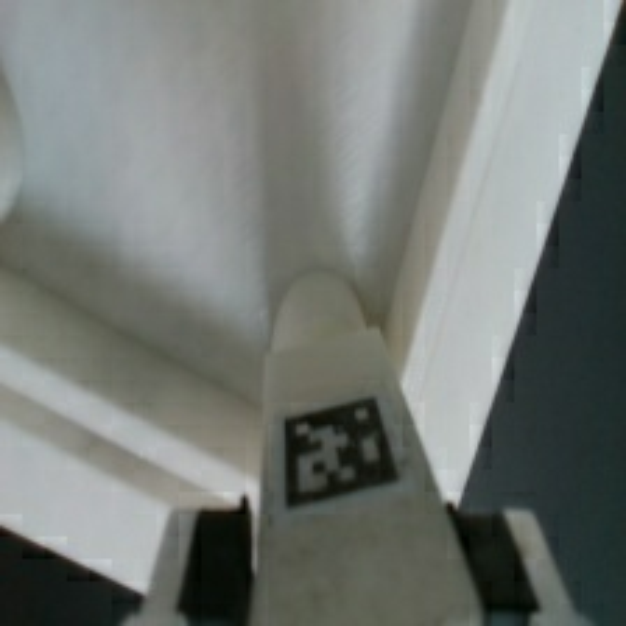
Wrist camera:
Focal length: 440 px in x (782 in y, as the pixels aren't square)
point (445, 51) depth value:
133 millimeters.
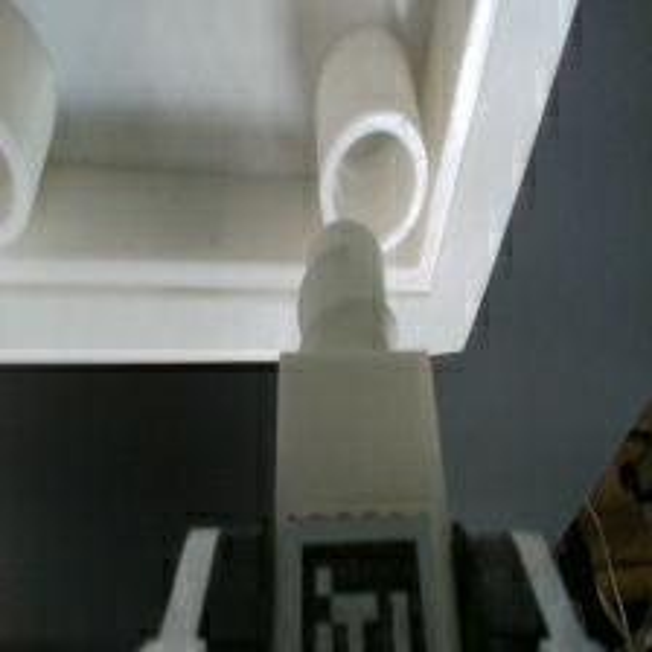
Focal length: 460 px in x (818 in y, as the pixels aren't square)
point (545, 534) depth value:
329 millimeters.
